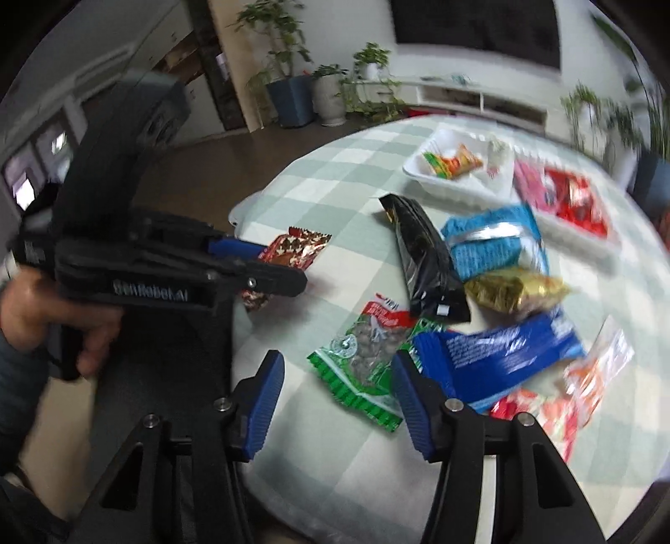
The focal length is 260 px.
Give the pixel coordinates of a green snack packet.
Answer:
(362,355)

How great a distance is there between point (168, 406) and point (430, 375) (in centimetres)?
17.2

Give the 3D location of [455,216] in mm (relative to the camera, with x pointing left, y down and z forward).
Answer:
(-121, -74, 232)

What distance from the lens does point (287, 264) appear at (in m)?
0.166

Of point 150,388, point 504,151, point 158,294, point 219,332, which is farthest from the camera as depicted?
point 504,151

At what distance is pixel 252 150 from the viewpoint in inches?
78.68

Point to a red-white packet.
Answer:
(540, 414)

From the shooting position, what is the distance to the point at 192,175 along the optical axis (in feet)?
6.605

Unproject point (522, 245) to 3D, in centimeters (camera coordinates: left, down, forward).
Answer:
(-13.7, -3.3, 15.1)

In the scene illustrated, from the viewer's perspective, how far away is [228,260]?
4.96 inches

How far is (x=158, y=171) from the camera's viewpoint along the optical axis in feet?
8.690

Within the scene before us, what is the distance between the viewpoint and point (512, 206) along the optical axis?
0.179 metres

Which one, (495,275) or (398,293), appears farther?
(398,293)

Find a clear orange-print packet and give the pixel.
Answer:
(603,364)

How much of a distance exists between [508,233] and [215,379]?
0.241m

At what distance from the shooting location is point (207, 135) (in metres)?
2.796

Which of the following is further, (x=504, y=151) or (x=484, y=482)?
(x=504, y=151)

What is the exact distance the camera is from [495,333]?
0.119 m

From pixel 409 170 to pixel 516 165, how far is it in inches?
6.26

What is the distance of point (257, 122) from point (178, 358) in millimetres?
3133
